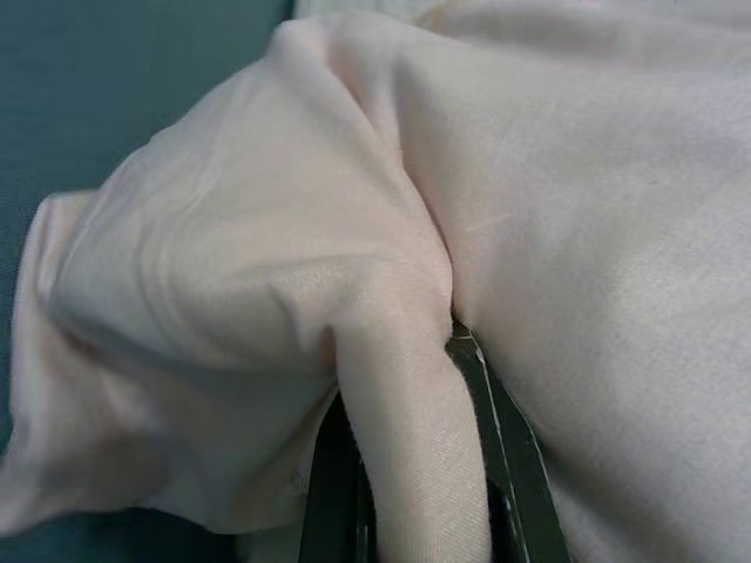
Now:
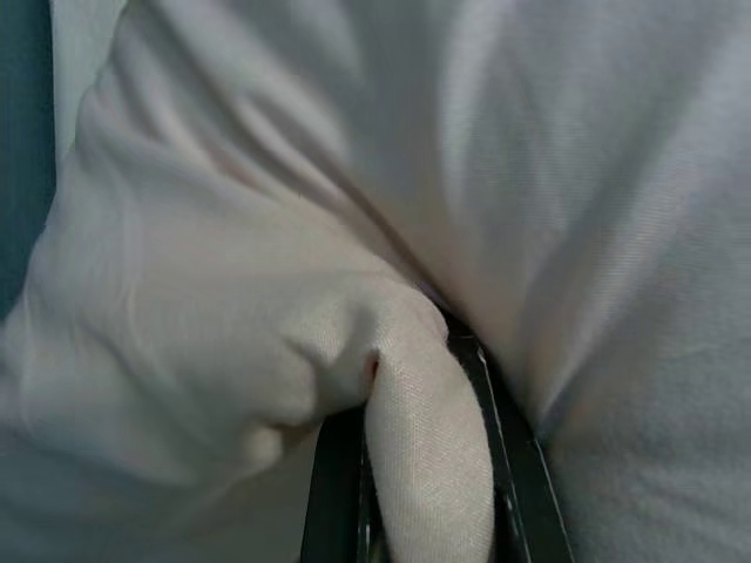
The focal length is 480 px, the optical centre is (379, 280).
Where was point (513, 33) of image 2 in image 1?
out of view
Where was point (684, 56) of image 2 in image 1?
out of view
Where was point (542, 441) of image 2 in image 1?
on the gripper
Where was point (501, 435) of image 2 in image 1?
on the gripper
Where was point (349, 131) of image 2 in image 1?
out of view
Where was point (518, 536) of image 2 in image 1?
on the gripper
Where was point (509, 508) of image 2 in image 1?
on the gripper
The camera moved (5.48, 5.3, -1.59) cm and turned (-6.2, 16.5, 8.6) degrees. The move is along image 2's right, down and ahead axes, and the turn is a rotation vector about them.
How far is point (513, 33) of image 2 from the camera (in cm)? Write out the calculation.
In image 1: out of view, so can't triangulate
Depth by eye ≈ 7.0 cm
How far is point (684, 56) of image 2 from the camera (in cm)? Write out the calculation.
In image 1: out of view, so can't triangulate
Depth by eye ≈ 6.0 cm
